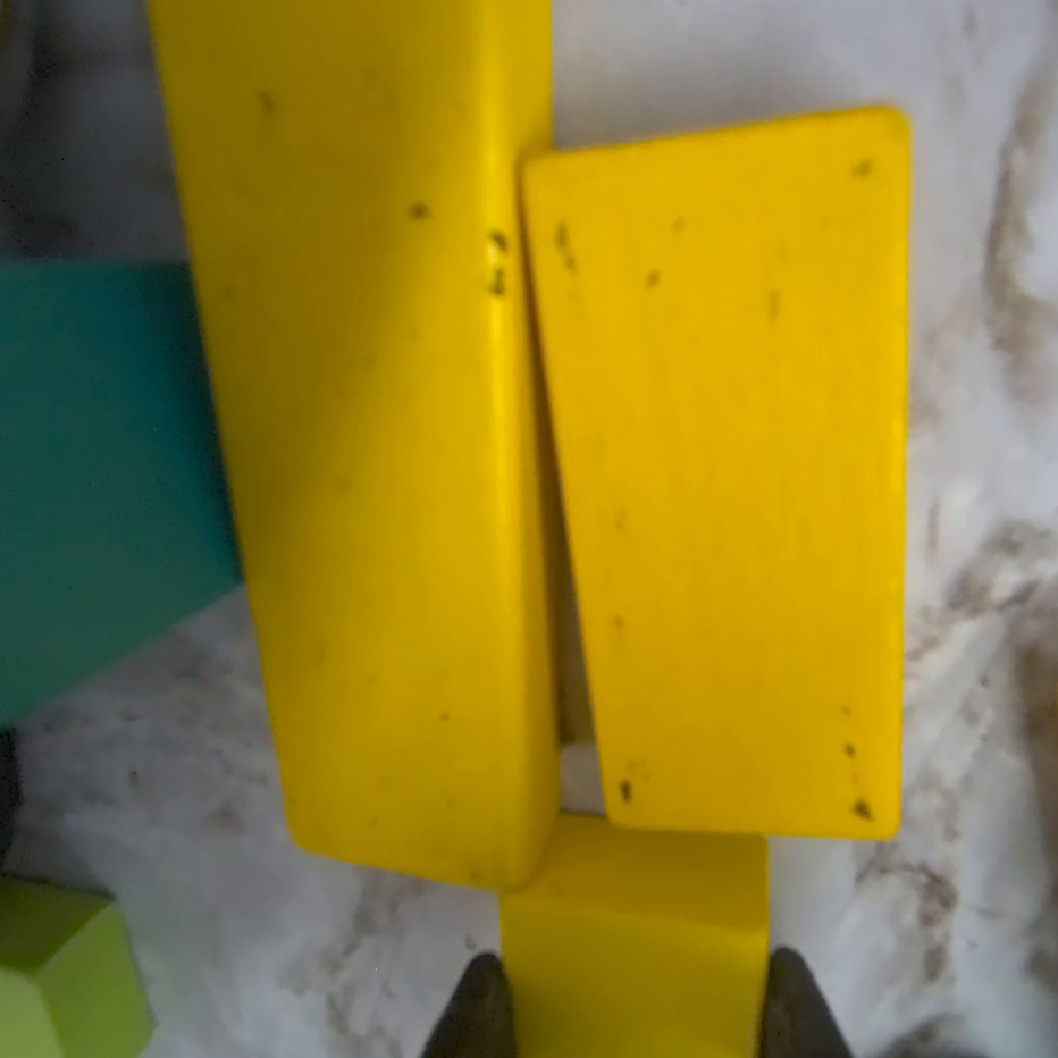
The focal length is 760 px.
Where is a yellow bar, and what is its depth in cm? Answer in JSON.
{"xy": [715, 251], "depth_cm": 5.8}
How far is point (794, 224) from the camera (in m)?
0.056
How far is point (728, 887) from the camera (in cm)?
8.2
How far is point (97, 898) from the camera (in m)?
0.121
